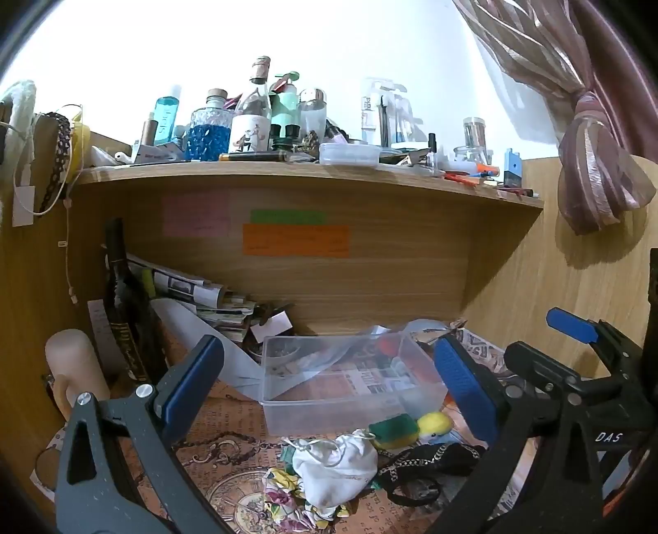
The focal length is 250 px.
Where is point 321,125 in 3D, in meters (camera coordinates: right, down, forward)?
(-0.010, -0.217, 0.347)

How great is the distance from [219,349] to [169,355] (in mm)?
291

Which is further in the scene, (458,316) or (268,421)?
(458,316)

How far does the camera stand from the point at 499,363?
41.8cm

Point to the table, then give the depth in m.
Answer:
(230, 415), 0.296 m

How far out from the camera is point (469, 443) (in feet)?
0.778

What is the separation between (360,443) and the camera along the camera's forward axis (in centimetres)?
21.9

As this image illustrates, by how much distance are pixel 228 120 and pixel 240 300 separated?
30.6 centimetres

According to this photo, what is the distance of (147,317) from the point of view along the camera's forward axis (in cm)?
26.9

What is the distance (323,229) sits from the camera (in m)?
0.486

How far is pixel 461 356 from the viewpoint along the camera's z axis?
8.8 centimetres

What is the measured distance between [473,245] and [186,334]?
61.5cm

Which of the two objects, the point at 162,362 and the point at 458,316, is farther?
the point at 458,316

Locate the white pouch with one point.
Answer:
[337,464]

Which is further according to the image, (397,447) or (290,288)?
(290,288)

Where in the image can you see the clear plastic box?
(350,382)

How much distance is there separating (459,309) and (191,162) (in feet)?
2.109

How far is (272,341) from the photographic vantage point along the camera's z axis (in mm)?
402

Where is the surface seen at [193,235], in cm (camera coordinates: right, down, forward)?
(-26.4, -6.0, 44.2)

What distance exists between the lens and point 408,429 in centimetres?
25.7
